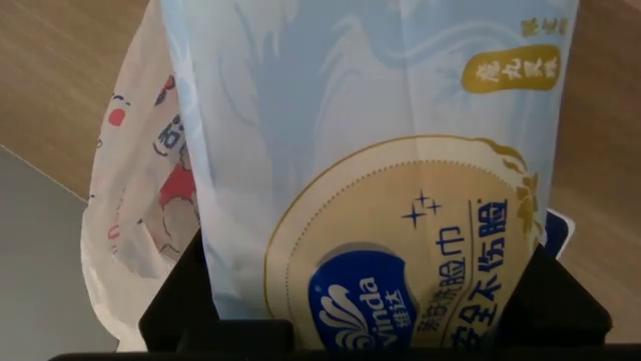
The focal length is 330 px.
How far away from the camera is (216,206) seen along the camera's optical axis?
65 mm

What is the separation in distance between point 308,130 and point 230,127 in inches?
0.58

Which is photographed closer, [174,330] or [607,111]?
[174,330]

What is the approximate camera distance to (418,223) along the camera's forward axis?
63 millimetres

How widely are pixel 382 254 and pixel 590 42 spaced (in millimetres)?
441

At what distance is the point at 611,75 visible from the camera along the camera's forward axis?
353mm

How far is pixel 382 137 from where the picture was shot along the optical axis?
0.06 meters

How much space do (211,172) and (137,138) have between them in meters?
0.19

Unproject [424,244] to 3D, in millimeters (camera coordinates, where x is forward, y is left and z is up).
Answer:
(64, -20, -13)

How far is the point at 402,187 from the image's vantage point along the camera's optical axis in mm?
62

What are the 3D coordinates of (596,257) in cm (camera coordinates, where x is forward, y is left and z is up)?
(32.8, -27.9, -7.8)

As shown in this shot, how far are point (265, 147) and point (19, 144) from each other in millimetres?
414

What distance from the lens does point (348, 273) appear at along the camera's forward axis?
6.7cm

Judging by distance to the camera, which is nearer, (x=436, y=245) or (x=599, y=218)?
(x=436, y=245)

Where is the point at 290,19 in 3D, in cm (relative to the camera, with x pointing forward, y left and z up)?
(5.5, 0.5, 2.7)

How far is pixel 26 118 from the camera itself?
34.3 cm

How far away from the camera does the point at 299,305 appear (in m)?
0.07

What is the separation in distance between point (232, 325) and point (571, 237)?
0.38 metres

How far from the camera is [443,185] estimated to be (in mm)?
62

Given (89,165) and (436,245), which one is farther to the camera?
(89,165)
